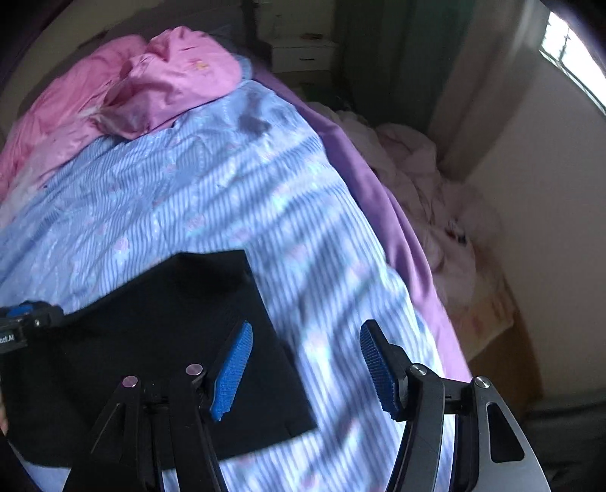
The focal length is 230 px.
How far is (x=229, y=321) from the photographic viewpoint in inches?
7.67

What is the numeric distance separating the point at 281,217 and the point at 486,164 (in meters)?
0.996

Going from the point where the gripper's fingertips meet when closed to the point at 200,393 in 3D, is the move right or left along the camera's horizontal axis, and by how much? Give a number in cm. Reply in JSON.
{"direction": "left", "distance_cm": 3.8}

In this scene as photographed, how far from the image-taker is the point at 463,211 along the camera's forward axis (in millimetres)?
822

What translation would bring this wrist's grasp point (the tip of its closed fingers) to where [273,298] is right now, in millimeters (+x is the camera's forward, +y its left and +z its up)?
(80, 31, 1)

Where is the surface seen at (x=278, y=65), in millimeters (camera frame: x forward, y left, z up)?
(1119, 182, 1268)

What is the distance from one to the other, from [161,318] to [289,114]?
0.347 m

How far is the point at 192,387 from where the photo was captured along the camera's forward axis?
63 millimetres

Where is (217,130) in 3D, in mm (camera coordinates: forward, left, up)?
(319, 144, 211)

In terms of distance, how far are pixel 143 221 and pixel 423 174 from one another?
1.000 m

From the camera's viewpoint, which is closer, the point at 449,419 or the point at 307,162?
the point at 449,419

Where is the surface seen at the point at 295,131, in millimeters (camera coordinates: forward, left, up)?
(318, 15, 196)

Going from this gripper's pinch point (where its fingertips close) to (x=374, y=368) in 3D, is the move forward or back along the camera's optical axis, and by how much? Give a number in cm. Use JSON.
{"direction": "back", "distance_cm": 3.8}

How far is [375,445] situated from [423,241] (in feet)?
2.291

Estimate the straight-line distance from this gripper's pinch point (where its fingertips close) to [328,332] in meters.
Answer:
0.072

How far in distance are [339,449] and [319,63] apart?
6.009 feet

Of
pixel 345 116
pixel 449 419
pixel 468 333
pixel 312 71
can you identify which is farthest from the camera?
pixel 312 71

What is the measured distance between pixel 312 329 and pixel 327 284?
0.136 feet

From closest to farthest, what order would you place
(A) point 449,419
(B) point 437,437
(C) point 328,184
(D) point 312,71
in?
(B) point 437,437, (A) point 449,419, (C) point 328,184, (D) point 312,71

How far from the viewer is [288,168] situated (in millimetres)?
269

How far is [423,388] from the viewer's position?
62 millimetres

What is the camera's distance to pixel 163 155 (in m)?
0.282

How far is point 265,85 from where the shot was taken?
50.7cm

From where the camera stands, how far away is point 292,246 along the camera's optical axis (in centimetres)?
22.5

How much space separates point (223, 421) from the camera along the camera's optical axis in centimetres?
15.7

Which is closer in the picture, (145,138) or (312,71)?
(145,138)

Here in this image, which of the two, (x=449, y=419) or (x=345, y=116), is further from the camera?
(x=345, y=116)
